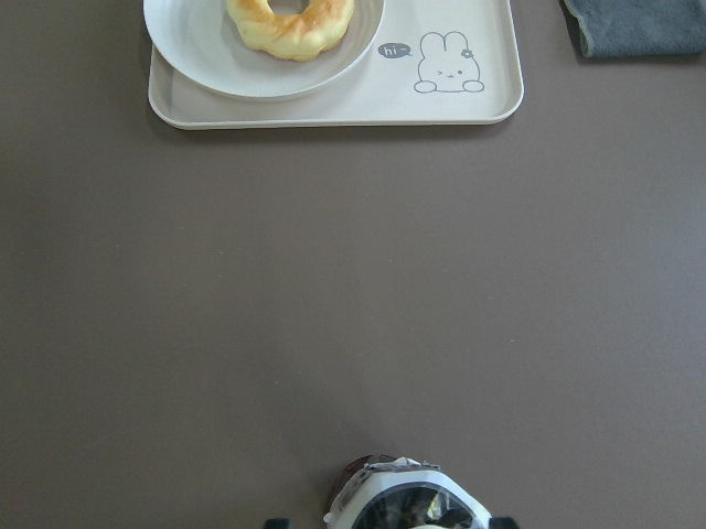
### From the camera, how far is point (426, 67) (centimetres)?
about 44.2 cm

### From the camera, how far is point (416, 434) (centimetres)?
about 35.1 cm

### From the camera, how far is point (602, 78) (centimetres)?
about 44.5 cm

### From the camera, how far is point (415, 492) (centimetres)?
about 18.3 cm

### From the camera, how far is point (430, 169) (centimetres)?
about 41.3 cm

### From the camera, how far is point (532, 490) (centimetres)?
about 34.2 cm

